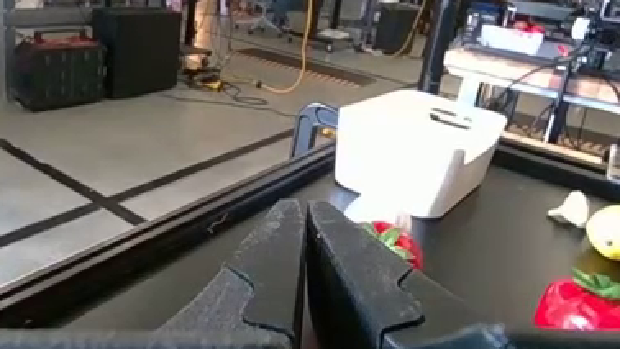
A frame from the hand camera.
[request] End effector frame, image vertical: up or down toward the red tomato at (589, 302)?
A) down B) up
[reply] A) down
